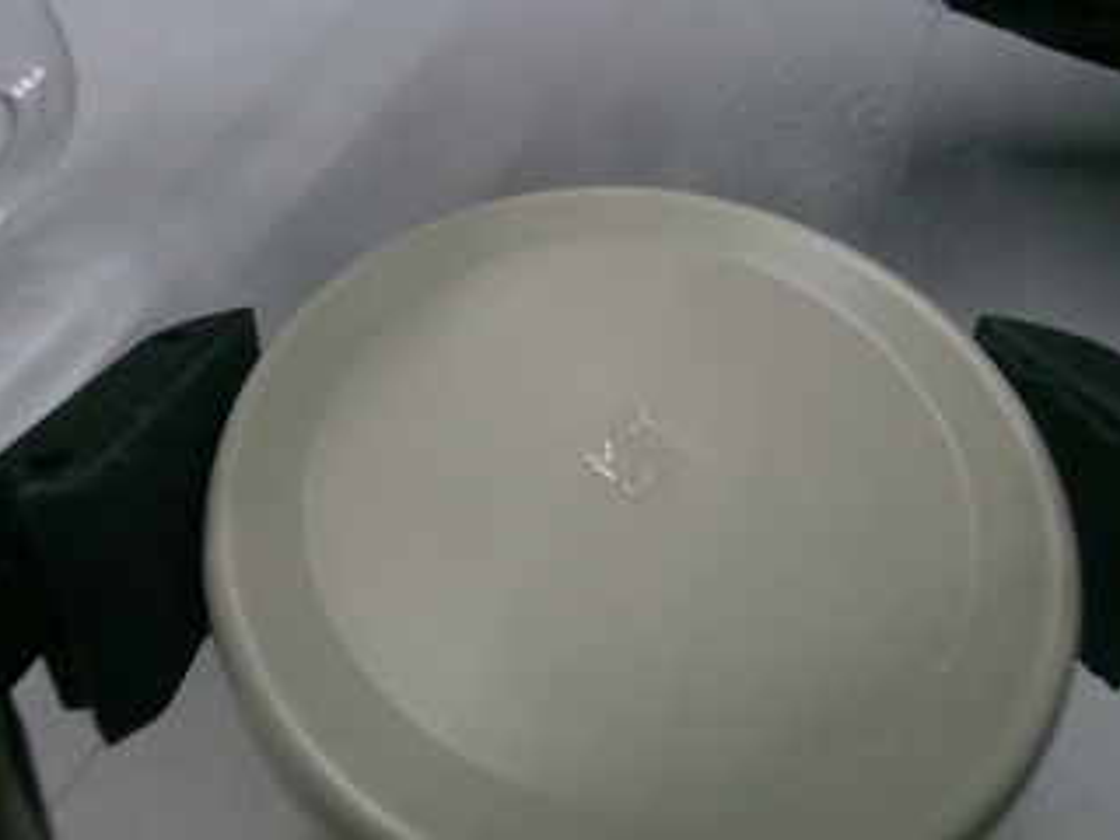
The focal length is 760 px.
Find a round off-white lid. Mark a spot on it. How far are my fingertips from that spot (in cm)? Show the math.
Where the fingertips would meet: at (597, 387), depth ≈ 10.8 cm
Round off-white lid: at (642, 575), depth ≈ 6.8 cm
Forward = object depth − fingertip depth = 6.8 − 10.8 = -4.0 cm
Right of the fingertips ≈ 0.2 cm
Down from the fingertips ≈ 1.8 cm
Total distance = √(forward² + right² + down²) = √((-4.0)² + 0.2² + 1.8²) = 4.4 cm
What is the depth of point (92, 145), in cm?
20.0
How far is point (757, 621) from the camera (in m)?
0.065
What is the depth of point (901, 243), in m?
0.193
